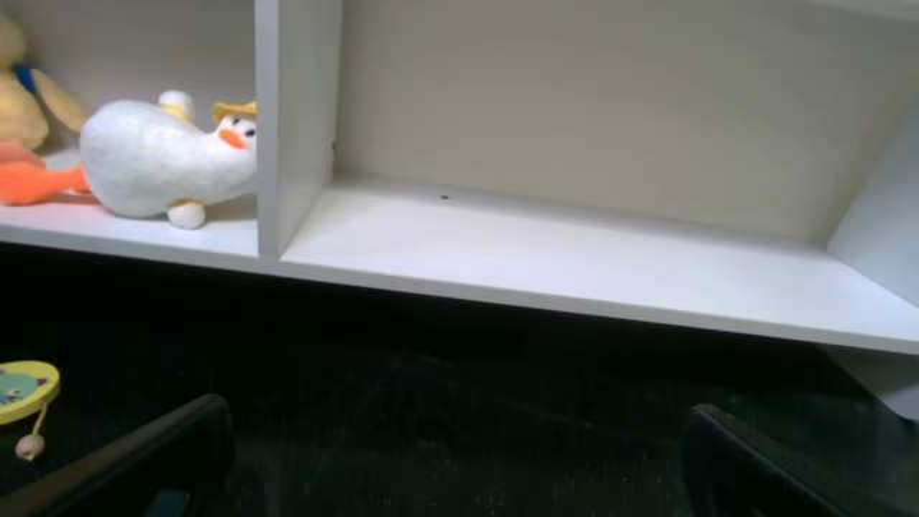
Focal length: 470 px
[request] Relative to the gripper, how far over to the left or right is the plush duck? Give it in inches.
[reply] Left 7.5 inches.
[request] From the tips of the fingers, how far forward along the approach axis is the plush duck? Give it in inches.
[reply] About 8.3 inches.
